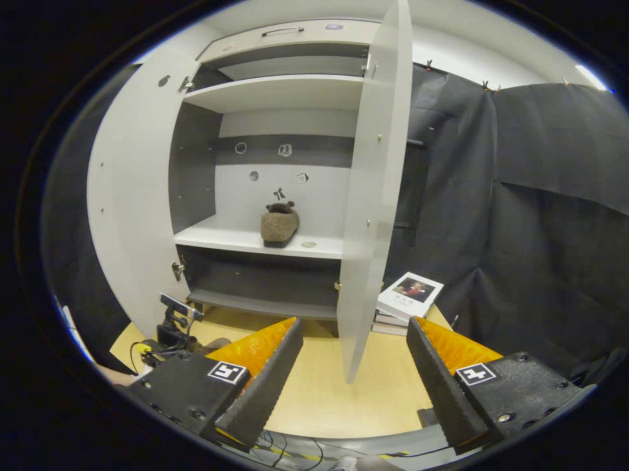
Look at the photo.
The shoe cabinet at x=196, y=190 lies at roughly 0.59 m from the camera.
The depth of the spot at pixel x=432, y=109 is 0.75 m.
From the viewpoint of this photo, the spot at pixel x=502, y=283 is 0.73 m away.
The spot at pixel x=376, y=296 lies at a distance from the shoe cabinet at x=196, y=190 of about 0.64 m.
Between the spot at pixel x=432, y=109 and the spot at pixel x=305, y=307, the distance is 1.14 m.
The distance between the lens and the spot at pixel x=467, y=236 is 0.90 m.
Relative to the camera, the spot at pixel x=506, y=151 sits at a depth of 0.64 m.
